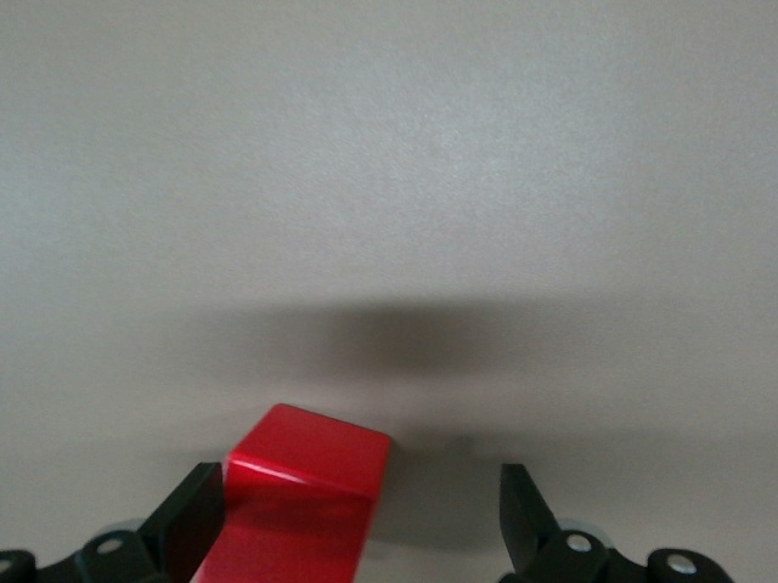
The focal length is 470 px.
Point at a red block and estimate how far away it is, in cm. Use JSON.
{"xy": [304, 476], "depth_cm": 14.6}
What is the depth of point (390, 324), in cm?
18.4
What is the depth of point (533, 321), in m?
0.182
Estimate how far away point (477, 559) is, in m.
0.195
